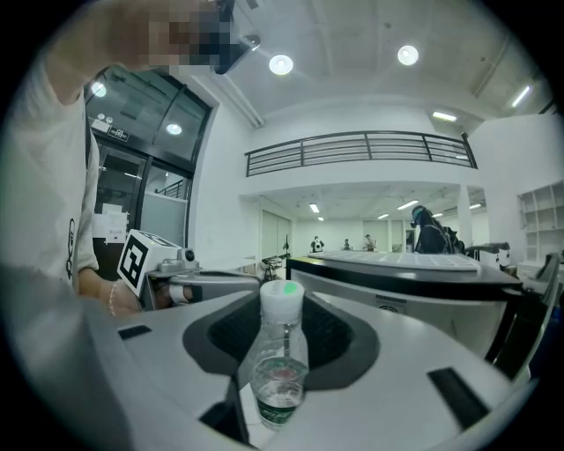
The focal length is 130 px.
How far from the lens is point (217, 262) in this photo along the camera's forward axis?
8.314ft

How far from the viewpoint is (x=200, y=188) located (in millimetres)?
2344

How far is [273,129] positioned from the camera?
343.3 cm

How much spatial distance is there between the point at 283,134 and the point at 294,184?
176.8 centimetres

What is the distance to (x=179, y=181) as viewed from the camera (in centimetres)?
220.8

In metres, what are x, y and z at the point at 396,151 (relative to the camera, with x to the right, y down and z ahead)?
(2.552, -1.754, 2.237)

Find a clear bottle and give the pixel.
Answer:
[279, 371]

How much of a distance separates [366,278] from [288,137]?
3958mm

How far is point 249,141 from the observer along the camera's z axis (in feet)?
12.21

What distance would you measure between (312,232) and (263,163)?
508.8 cm

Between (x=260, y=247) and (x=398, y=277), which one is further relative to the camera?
(x=260, y=247)

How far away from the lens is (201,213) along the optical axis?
2382mm

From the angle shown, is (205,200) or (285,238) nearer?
(205,200)

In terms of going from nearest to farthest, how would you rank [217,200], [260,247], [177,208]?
[177,208], [217,200], [260,247]

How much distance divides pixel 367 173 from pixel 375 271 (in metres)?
2.84

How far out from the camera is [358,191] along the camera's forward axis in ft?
10.50

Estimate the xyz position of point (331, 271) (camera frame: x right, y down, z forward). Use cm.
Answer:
(8.7, 8.2, 23.0)

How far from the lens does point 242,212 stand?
361.6 cm
